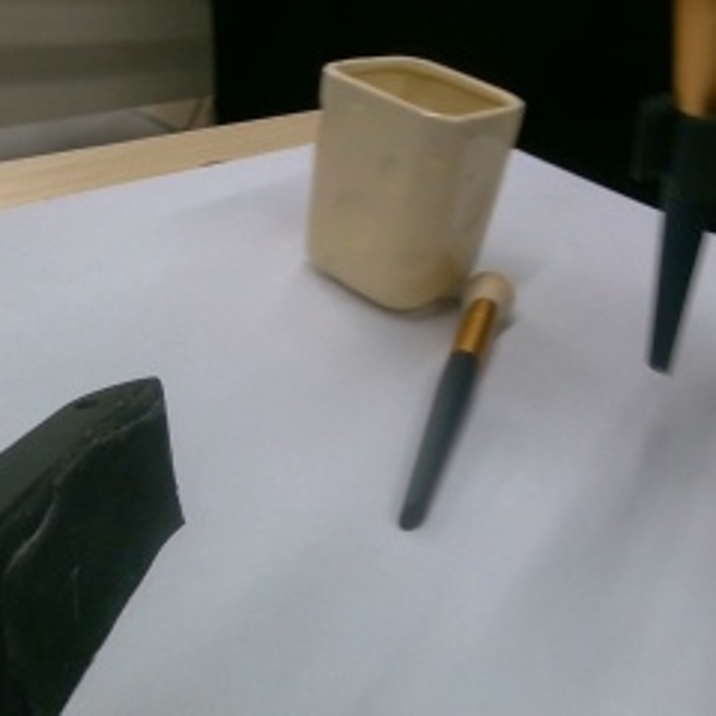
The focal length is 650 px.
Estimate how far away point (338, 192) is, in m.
0.324
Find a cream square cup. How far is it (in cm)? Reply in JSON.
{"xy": [419, 126], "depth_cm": 28.6}
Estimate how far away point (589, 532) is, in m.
0.259
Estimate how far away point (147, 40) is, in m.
1.483
